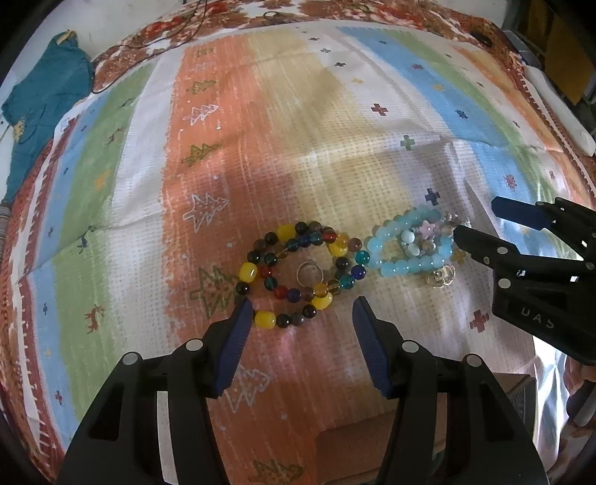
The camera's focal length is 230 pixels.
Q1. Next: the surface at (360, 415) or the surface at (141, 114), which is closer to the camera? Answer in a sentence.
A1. From the camera's viewpoint, the closer of the surface at (360, 415) and the surface at (141, 114) is the surface at (360, 415).

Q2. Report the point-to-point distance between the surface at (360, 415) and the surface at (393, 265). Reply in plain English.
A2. Straight-line distance, the surface at (360, 415) to the surface at (393, 265): 112 mm.

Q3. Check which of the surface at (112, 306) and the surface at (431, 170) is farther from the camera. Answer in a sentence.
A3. As for the surface at (112, 306) and the surface at (431, 170), the farther away is the surface at (431, 170).

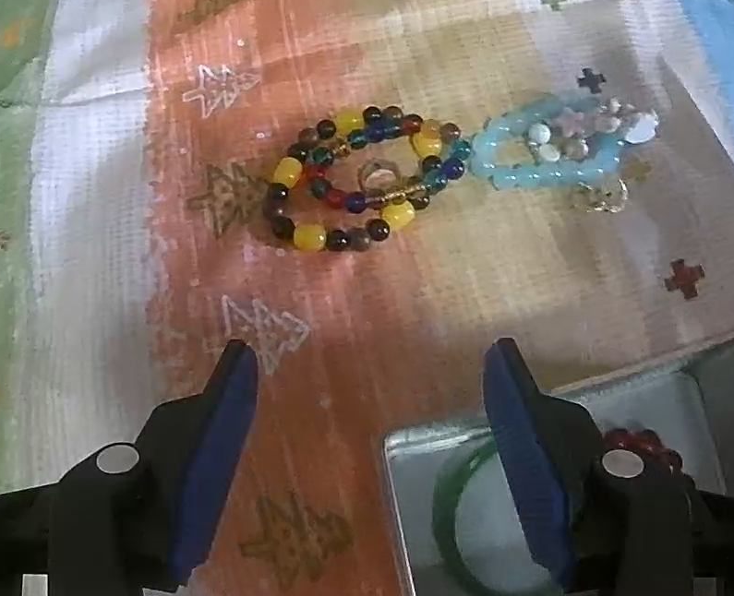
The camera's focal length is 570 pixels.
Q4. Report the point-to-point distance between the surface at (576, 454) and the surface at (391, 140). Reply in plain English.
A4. Straight-line distance, the surface at (576, 454) to the surface at (391, 140): 201 mm.

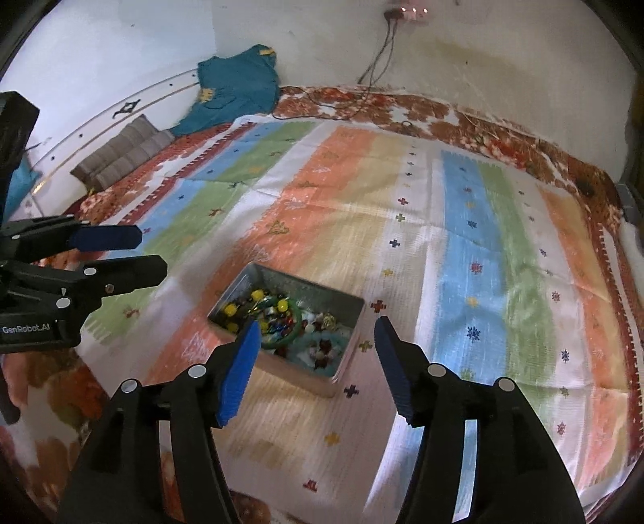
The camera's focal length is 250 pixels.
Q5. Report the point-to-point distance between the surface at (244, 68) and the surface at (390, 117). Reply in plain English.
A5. Straight-line distance, the surface at (244, 68) to the surface at (390, 117): 721 mm.

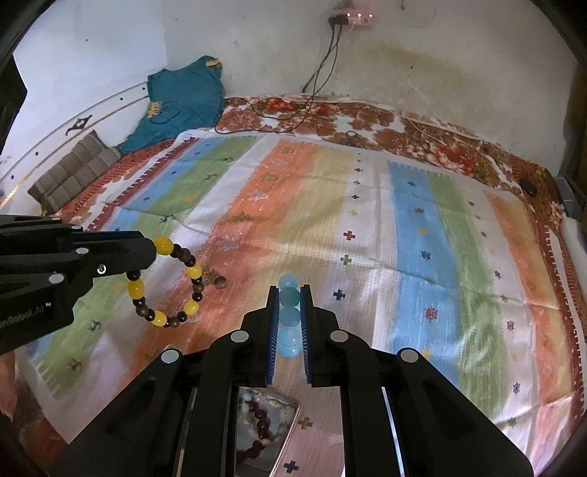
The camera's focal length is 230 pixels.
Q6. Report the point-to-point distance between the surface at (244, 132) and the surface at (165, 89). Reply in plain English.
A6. Straight-line distance, the surface at (244, 132) to the surface at (165, 89): 580 mm.

